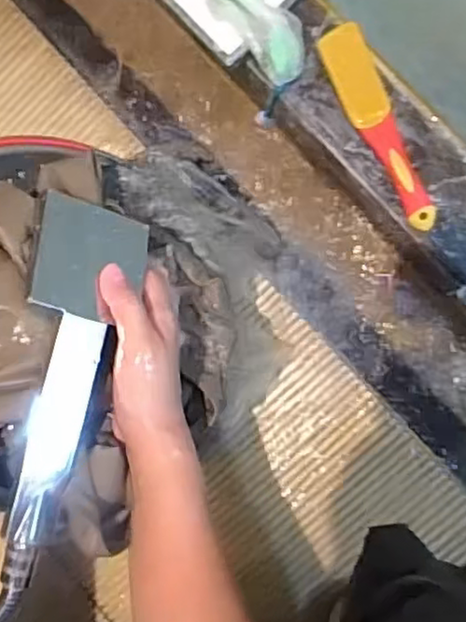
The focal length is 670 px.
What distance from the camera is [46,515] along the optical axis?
40.4 cm

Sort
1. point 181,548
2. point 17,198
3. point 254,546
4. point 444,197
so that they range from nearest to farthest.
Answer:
point 181,548 → point 17,198 → point 444,197 → point 254,546

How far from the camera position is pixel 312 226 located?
657mm

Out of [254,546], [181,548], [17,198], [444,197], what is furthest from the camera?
[254,546]

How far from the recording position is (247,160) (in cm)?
67.1

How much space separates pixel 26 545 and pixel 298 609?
0.321 meters

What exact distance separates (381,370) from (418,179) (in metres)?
0.185

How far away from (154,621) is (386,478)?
322 mm

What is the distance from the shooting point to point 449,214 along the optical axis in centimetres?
55.1

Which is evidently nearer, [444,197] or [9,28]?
[444,197]

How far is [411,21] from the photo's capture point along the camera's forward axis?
502mm

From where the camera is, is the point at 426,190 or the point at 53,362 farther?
the point at 426,190

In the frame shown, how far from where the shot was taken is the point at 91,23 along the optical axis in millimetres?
692

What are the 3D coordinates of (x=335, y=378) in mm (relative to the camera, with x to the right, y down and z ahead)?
(97, 65, 648)

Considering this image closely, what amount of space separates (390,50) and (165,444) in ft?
1.122

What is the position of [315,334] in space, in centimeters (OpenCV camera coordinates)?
(7.8, 2.4, 65.1)

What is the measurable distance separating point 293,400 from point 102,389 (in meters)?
0.266

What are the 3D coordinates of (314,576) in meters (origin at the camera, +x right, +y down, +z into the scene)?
(0.077, 0.251, 0.625)

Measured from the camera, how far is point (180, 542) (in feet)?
1.288

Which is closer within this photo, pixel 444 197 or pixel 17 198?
pixel 17 198

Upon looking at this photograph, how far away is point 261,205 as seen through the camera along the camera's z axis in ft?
2.180

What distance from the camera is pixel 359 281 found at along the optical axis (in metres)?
0.650

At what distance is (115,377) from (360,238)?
319 millimetres
